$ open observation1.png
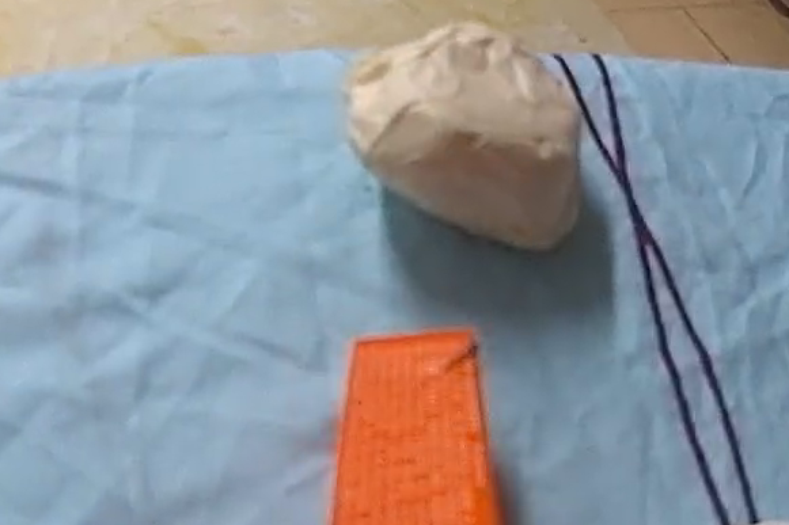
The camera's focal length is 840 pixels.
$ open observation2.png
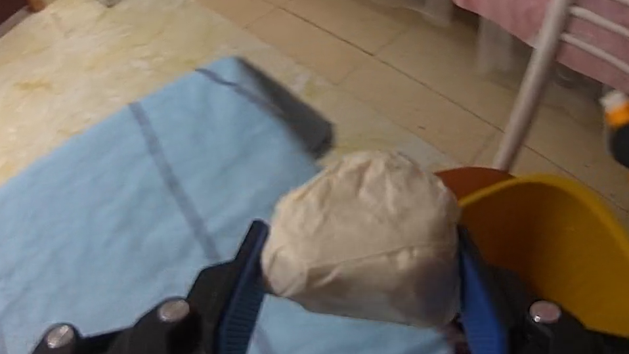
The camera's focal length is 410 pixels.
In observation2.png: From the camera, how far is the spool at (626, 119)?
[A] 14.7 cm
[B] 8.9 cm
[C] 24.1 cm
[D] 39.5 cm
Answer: A
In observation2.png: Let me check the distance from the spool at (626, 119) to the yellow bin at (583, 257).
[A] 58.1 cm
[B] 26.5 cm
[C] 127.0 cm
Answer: B
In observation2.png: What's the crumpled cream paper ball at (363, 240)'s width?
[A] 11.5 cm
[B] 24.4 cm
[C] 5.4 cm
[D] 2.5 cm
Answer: C
